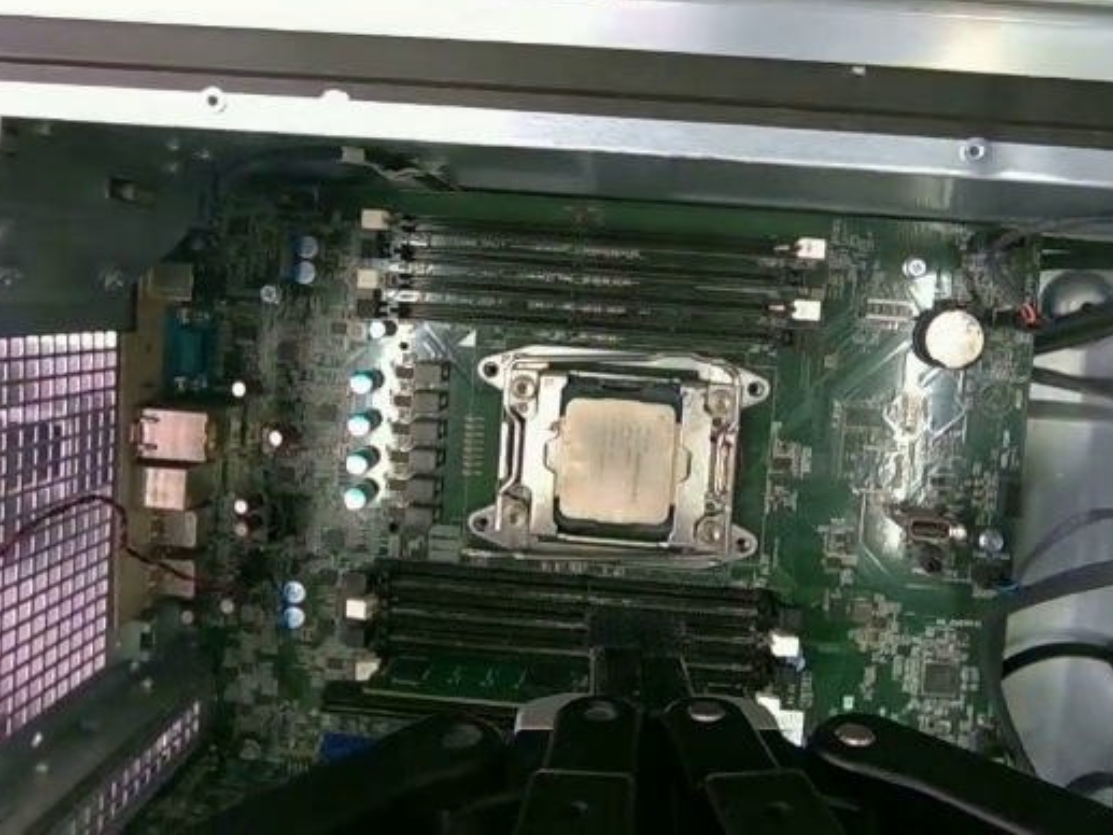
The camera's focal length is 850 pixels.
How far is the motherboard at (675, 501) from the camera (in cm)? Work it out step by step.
Real size ≈ 30.4 cm
Edges: (145, 505), (1015, 500)
Apparent size = sqrt((1015 - 145)^2 + (505 - 500)^2) = 870 px
Distance = focal length * real size / apparent size = 850 * 30.4 / 870 = 29.7 cm
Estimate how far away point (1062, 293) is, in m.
0.317
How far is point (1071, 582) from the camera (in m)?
0.257
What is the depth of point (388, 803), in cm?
9.6
